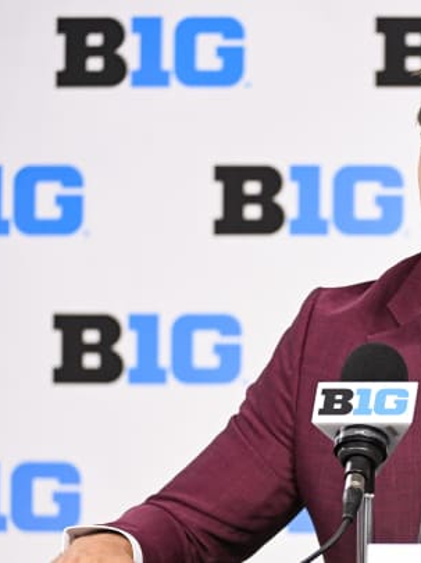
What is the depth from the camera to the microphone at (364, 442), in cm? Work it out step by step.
Opposite edges: (417, 385), (344, 516)
Actual span parallel to the image plane ≈ 12.8 cm
Span in pixels = √((417 - 344)² + (516 - 385)²) = 150 px
Focal length ≈ 4640 px
Depth = focal length · actual span / span in pixels = 4640 · 12.8 / 150 = 395.9 cm
